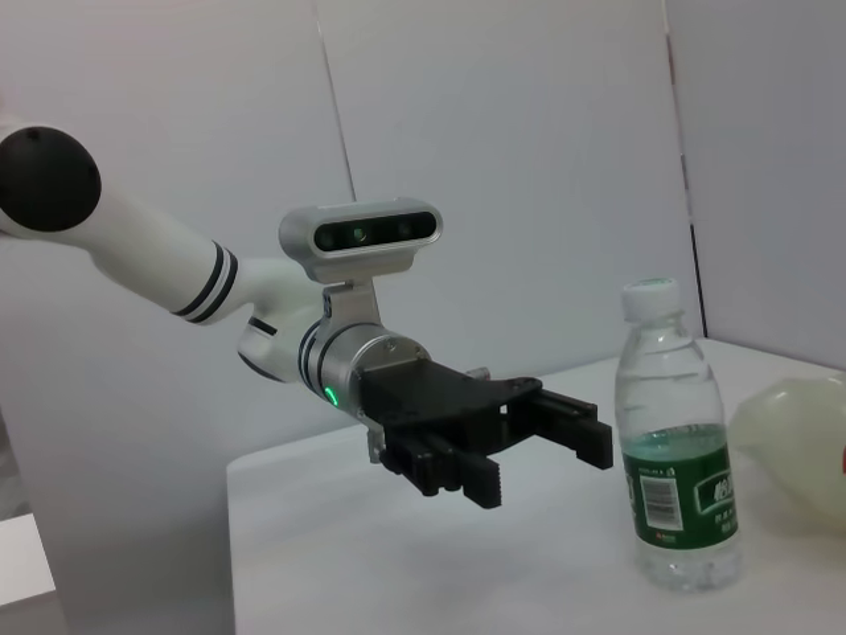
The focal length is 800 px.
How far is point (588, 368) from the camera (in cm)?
97.7
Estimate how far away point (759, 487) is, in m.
0.58
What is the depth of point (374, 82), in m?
0.89
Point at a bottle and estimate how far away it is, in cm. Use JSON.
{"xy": [677, 457], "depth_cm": 44.8}
